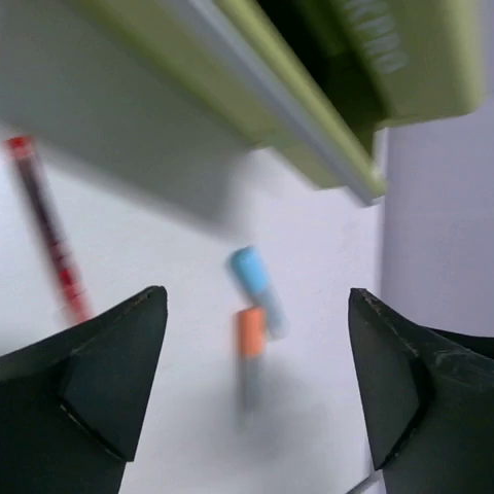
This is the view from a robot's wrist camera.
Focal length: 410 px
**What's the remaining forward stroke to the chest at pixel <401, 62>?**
About 17.7 cm.

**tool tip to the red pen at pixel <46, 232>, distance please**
About 14.8 cm from the red pen at pixel <46, 232>.

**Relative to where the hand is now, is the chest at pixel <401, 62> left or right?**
Right, I think.

